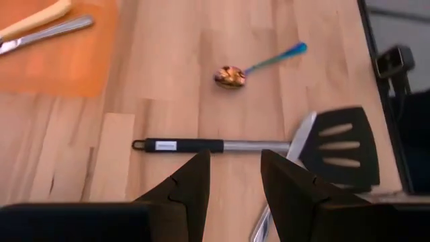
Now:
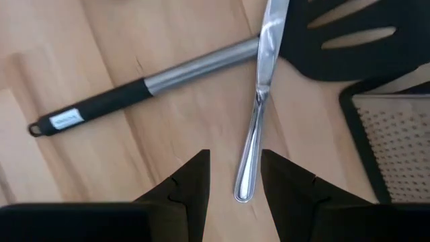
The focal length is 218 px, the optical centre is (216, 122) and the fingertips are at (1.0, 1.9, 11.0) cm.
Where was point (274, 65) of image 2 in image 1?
[295, 161]
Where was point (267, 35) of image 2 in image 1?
[296, 143]
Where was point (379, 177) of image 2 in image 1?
out of view
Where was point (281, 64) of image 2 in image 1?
[298, 162]
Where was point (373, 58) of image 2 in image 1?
[349, 176]
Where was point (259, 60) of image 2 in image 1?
[288, 155]
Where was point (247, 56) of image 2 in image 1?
[282, 151]
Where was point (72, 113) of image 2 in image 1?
[172, 143]
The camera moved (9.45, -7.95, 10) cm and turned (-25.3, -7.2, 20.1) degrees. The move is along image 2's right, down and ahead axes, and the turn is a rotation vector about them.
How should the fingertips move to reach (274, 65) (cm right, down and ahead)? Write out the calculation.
In image 1: (295, 161)
Lens distortion: small
With the camera's turn undone = (295, 161) rotated by (25.3, 7.2, -20.1) degrees = (324, 25)
Disparity in x = 324 − 274 = 50 px
Pixels from centre = 324 − 216 = 108 px
Depth = (focal length × move right − pixels from centre × move ahead) / disparity = (218 × 9.45 − 108 × 10) / 50 = (2060.1 − 1080) / 50 = 980.1 / 50 = 19.6 cm
Right of the camera = (x − centre x) × depth / focal length = (274 − 216) × 19.6 / 218 = 5.2 cm
Down from the camera = (y − centre y) × depth / focal length = (65 − 122) × 19.6 / 218 = -5.1 cm
From the fingertips = (right, down, depth) − fingertips = (5.2, -5.1, 19.6) − (1.0, 1.9, 11.0) = (4.2, -7.0, 8.6) cm
Between the fingers? no
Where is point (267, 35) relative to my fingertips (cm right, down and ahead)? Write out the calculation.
In image 1: (296, 143)
Lens distortion: small
With the camera's turn undone = (296, 143) rotated by (25.3, 7.2, -20.1) degrees = (322, 4)
Disparity in x = 322 − 267 = 55 px
Pixels from centre = 322 − 216 = 106 px
Depth = (focal length × move right − pixels from centre × move ahead) / disparity = (218 × 9.45 − 106 × 10) / 55 = (2060.1 − 1060) / 55 = 1000.1 / 55 = 18.2 cm
Right of the camera = (x − centre x) × depth / focal length = (267 − 216) × 18.2 / 218 = 4.3 cm
Down from the camera = (y − centre y) × depth / focal length = (35 − 122) × 18.2 / 218 = -7.3 cm
From the fingertips = (right, down, depth) − fingertips = (4.3, -7.3, 18.2) − (1.0, 1.9, 11.0) = (3.3, -9.2, 7.2) cm
Between the fingers? no
